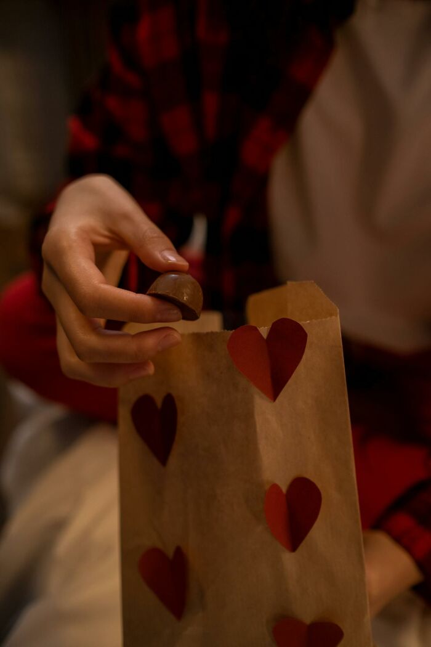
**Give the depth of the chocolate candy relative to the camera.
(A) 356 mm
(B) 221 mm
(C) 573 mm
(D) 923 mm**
(A)

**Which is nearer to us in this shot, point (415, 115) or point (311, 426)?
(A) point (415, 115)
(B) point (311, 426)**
(B)

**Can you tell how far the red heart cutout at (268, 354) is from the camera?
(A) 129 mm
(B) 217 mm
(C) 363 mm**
(C)

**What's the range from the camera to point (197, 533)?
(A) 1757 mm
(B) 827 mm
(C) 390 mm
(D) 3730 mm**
(C)

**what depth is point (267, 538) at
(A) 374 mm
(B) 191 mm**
(A)

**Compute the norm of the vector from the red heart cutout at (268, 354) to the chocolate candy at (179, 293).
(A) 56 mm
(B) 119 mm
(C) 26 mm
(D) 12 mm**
(A)

